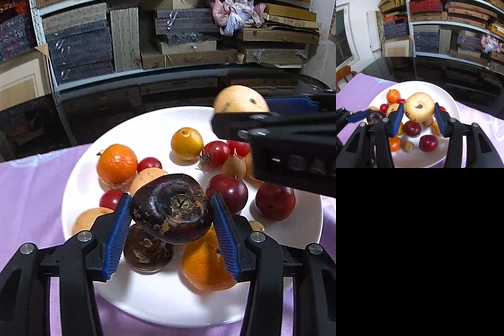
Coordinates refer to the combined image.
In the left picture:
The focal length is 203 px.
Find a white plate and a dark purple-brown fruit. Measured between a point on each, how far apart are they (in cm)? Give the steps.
White plate: at (157, 301), depth ≈ 11.6 cm
Dark purple-brown fruit: at (171, 211), depth ≈ 10.6 cm
Offset across the image ≈ 7.8 cm
Depth offset = 11.6 − 10.6 = 1.0 cm
Total distance = √(offset across the image² + depth offset²) = √(7.8² + 1.0²) = 7.9 cm
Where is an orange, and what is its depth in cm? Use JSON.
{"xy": [204, 264], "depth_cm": 11.7}
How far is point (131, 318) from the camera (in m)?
0.117
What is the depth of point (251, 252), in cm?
7.1
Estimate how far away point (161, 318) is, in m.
0.095
